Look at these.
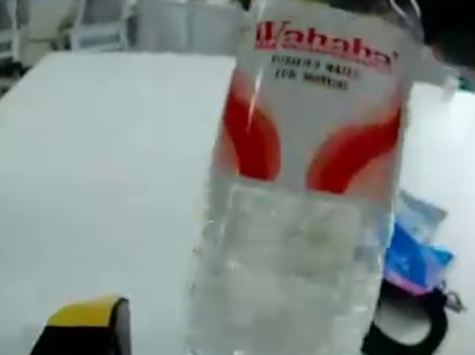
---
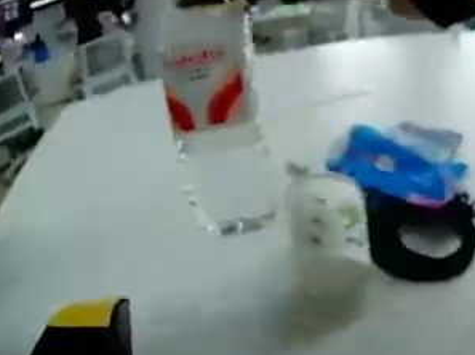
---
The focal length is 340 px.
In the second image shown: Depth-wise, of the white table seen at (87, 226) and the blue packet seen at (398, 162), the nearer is the blue packet.
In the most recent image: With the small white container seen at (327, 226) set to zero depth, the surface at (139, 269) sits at 8.2 centimetres.
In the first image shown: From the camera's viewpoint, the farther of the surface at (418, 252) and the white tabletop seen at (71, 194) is the white tabletop seen at (71, 194).
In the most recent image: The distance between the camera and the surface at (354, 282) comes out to 25.4 centimetres.
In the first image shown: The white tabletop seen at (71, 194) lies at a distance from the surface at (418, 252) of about 38.7 centimetres.
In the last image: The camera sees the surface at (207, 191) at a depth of 20.1 centimetres.
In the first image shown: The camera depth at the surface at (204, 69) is 92.6 centimetres.
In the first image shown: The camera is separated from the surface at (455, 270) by 32.6 centimetres.
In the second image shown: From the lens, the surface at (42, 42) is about 460.0 centimetres away.
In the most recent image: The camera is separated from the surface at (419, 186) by 28.8 centimetres.
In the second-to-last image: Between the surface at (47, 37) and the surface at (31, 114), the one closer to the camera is the surface at (31, 114).
